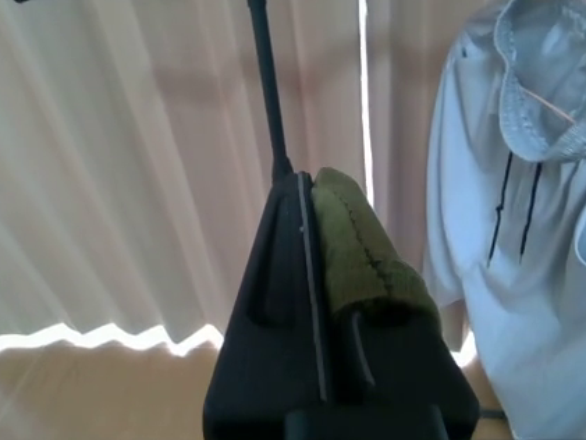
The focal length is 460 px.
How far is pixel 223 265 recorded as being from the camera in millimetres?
1157

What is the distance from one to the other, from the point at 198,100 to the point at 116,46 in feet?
0.560

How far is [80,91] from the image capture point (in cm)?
85.5

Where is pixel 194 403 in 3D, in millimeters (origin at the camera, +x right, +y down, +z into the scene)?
(-276, 507, 1262)

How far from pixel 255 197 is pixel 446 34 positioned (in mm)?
497

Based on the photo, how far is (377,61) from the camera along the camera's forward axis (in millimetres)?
775

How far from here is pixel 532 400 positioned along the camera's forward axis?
0.723m

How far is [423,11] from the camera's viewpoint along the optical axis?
0.709 m

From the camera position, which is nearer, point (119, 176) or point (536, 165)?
point (536, 165)

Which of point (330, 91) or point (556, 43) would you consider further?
point (330, 91)

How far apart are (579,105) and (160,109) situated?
68.6 cm

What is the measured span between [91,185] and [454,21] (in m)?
0.804

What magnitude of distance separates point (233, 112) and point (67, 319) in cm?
91.2

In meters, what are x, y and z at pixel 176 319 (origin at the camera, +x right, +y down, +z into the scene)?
(-0.342, 0.288, 1.321)

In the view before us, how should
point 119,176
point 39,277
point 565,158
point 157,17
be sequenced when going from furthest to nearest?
point 39,277 → point 119,176 → point 157,17 → point 565,158

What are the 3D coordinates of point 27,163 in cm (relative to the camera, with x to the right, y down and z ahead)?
(-58.8, -12.5, 97.7)

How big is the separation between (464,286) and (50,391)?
120.6 cm

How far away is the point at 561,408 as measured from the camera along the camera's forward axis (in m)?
0.680

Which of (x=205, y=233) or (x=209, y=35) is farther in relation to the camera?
(x=205, y=233)

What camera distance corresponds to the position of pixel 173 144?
36.32 inches

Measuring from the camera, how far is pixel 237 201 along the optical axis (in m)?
1.019

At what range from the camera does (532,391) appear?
714mm

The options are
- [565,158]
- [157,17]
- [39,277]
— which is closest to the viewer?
[565,158]
